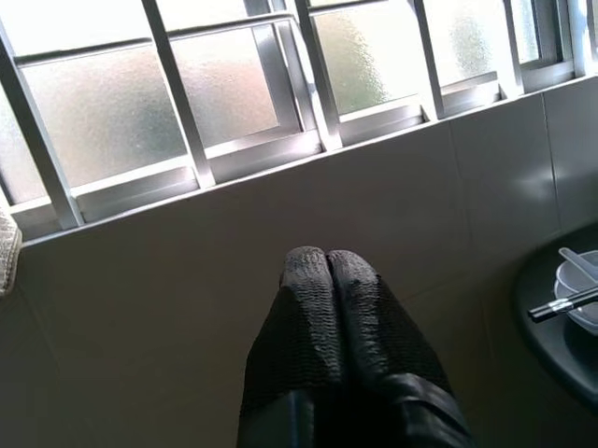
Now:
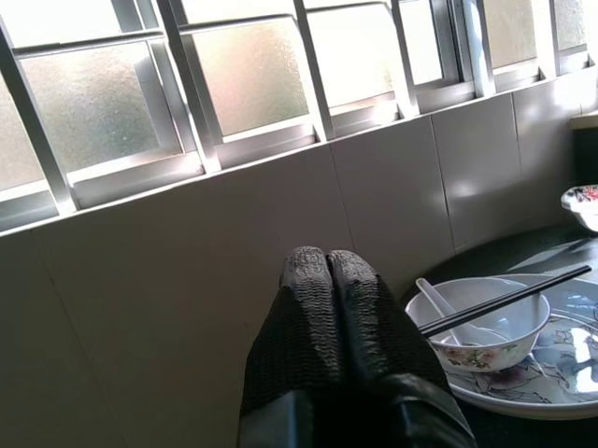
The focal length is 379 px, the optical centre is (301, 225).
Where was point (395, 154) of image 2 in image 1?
[508, 132]
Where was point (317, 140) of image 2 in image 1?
[425, 120]
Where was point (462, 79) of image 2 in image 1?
[560, 59]
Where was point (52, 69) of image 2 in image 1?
[189, 52]
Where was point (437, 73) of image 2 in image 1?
[534, 53]
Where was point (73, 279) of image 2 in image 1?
[220, 249]
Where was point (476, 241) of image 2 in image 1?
[582, 222]
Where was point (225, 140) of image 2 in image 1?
[342, 119]
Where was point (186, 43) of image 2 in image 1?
[312, 24]
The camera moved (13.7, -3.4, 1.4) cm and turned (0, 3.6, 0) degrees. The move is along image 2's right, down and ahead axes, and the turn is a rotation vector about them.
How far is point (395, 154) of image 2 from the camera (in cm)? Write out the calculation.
Same point in image 1: (508, 132)
Lens distortion: small
Corrected for the turn = (508, 132) rotated by (0, -3.6, 0) degrees = (478, 135)
Parallax in x = 478 - 395 = 83 px
Pixels from centre = 478 - 301 = 177 px
Depth = (focal length × move right - pixels from centre × move ahead) / parallax = (379 × 13.7 - 177 × 1.4) / 83 = (5192.3 - 247.8) / 83 = 4944.5 / 83 = 59.6 cm
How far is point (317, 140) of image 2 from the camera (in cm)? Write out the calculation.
Same point in image 1: (425, 120)
Lens distortion: small
Corrected for the turn = (425, 120) rotated by (0, -3.6, 0) degrees = (399, 122)
Parallax in x = 399 - 317 = 82 px
Pixels from centre = 399 - 301 = 98 px
Depth = (focal length × move right - pixels from centre × move ahead) / parallax = (379 × 13.7 - 98 × 1.4) / 82 = (5192.3 - 137.2) / 82 = 5055.1 / 82 = 61.6 cm
